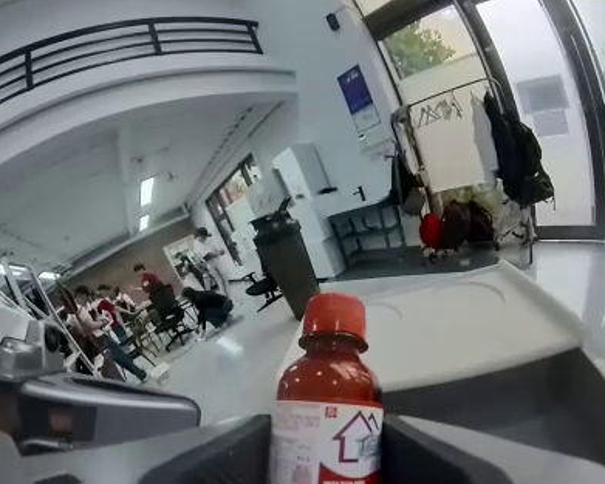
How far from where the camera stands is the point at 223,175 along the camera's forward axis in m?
4.984

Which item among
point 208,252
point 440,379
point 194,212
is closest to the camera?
point 440,379

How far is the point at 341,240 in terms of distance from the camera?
9.293 ft

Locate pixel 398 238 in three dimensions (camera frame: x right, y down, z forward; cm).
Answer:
(106.3, -6.3, 250.0)

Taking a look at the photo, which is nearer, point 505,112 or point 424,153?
point 505,112

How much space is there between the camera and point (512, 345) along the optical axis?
11.5 centimetres

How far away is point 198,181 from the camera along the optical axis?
5514mm

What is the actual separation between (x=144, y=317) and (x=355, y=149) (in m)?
4.321

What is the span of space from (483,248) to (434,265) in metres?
0.568

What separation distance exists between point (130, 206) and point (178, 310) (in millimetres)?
2213

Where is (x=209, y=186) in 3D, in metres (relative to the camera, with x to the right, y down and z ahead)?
(-2.205, -1.379, 5.570)

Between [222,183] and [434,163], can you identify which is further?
[222,183]

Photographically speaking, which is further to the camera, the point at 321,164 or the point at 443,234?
the point at 321,164

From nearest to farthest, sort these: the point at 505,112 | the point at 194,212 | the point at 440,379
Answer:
the point at 440,379 < the point at 505,112 < the point at 194,212

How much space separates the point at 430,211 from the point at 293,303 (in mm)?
2526

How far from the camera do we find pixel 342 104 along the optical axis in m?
2.482

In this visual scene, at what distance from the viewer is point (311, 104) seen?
276.8 cm

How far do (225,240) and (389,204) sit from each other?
15.391ft

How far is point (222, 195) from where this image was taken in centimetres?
548.6

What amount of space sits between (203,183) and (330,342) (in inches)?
238.06

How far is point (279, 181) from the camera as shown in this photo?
3137 millimetres

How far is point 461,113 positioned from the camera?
5.865 feet

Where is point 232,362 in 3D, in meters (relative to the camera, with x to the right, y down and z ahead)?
(-0.133, 0.215, 0.381)
